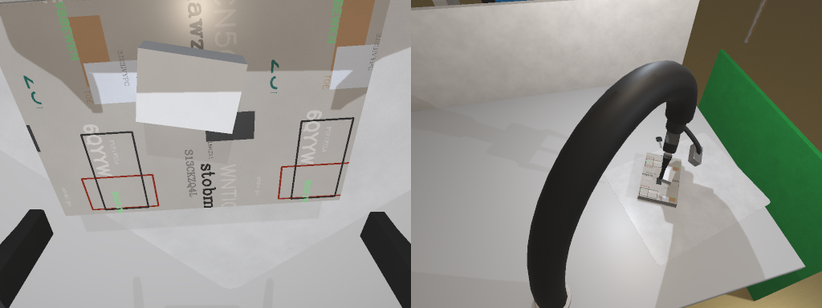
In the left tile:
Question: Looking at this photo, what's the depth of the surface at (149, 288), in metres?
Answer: 0.275

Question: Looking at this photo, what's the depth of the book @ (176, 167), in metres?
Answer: 0.172

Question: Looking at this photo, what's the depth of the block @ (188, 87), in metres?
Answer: 0.128

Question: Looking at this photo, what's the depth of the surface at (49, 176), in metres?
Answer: 0.173

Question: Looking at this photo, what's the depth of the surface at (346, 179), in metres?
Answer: 0.209

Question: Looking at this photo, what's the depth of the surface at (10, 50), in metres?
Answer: 0.134

